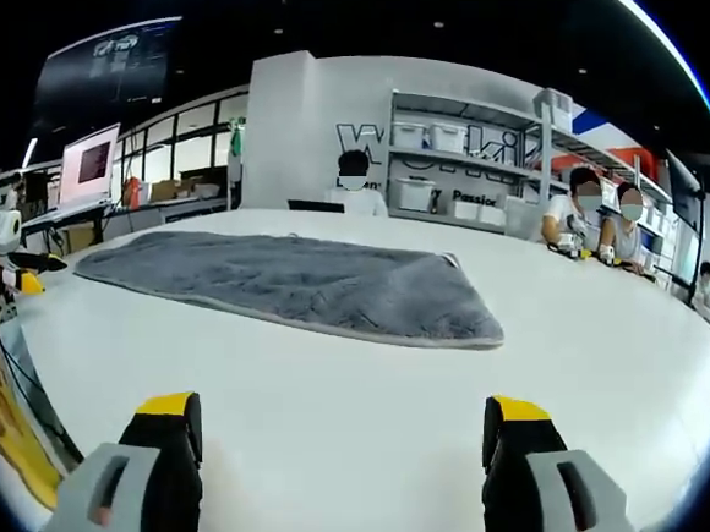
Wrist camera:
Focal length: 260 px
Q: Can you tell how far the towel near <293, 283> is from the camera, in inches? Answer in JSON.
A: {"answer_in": 11.5}
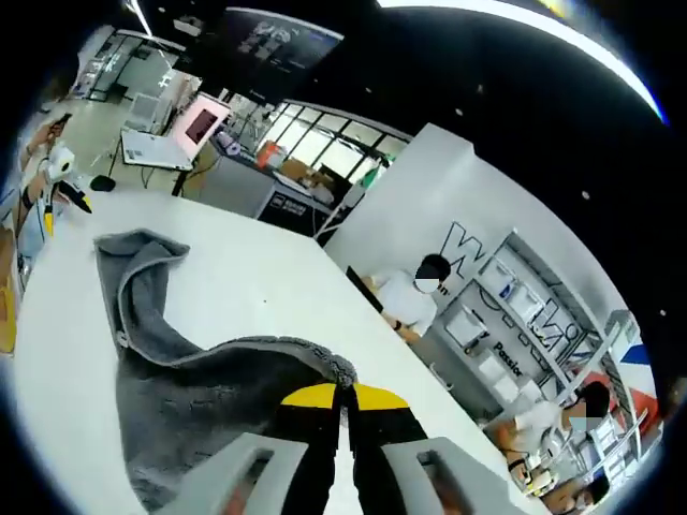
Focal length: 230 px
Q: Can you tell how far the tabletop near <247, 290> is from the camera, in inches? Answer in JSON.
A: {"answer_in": 21.9}
